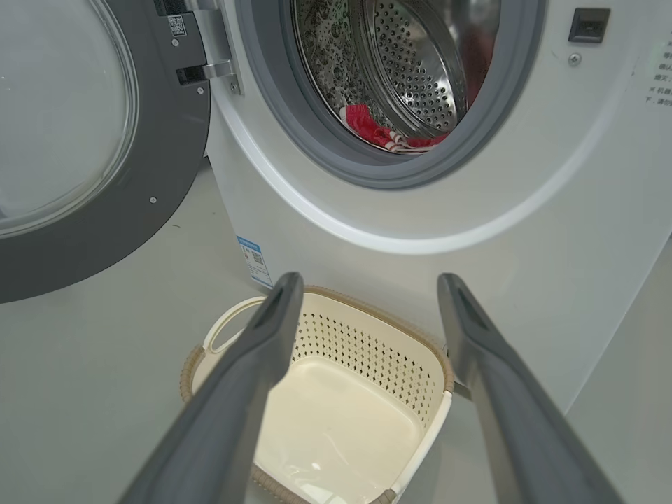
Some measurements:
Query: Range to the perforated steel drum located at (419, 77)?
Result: Somewhere near 66.8 centimetres.
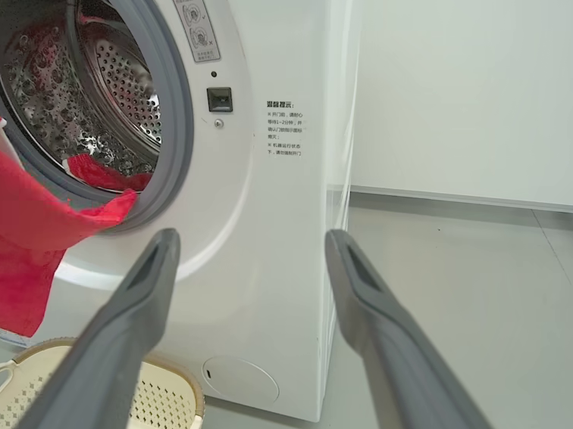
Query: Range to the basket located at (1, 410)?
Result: Somewhere near 41.3 centimetres.
